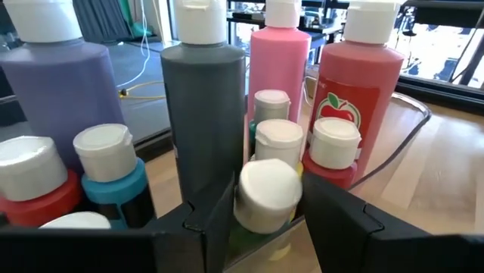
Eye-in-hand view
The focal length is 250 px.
In the camera's view, which way would the dark grey bottle @ (205,99) need to slide to line up with the pink bottle @ (279,61): left or right?
=> Right
Which would survive longer if the image were gradually cropped from the left: the pink bottle @ (279,61) or the lilac bottle @ (64,84)?
=> The pink bottle
If the dark grey bottle @ (205,99) and the apple label @ (355,91) swapped places, which one would move leftward in the picture, the dark grey bottle @ (205,99) or the apple label @ (355,91)?
=> The apple label
If the robot exchanged the positions of the lilac bottle @ (64,84) and the apple label @ (355,91), would the apple label @ (355,91) appear on the right or left of the lilac bottle @ (64,84)?
=> Left
